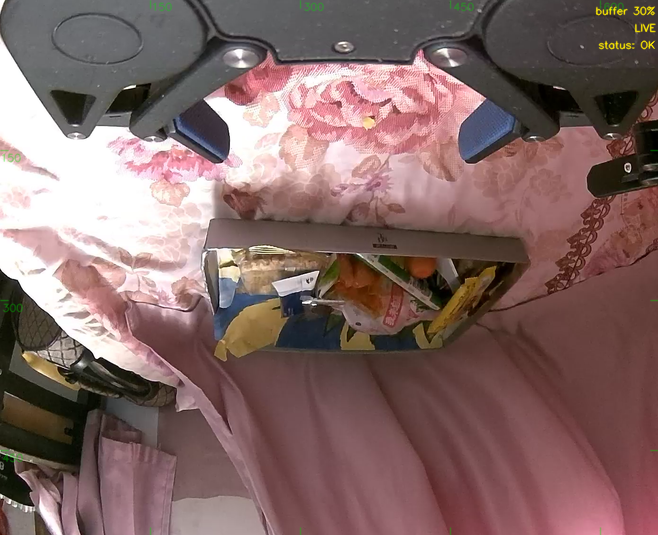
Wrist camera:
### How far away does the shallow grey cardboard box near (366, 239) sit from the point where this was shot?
33.6 cm

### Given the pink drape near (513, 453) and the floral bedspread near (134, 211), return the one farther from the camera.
The pink drape

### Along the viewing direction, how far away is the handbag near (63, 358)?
44.8 cm

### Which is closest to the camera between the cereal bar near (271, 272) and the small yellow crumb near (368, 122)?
The small yellow crumb

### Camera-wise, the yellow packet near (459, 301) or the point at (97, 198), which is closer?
The point at (97, 198)

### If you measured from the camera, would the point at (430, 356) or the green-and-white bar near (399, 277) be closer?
The green-and-white bar near (399, 277)

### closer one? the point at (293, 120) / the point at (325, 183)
The point at (293, 120)

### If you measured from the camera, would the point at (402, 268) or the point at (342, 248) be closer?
The point at (342, 248)

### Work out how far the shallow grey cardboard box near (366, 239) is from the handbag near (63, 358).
52.0 cm

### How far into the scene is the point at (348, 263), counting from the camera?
36.5 cm

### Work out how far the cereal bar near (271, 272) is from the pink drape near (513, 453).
47.5 cm

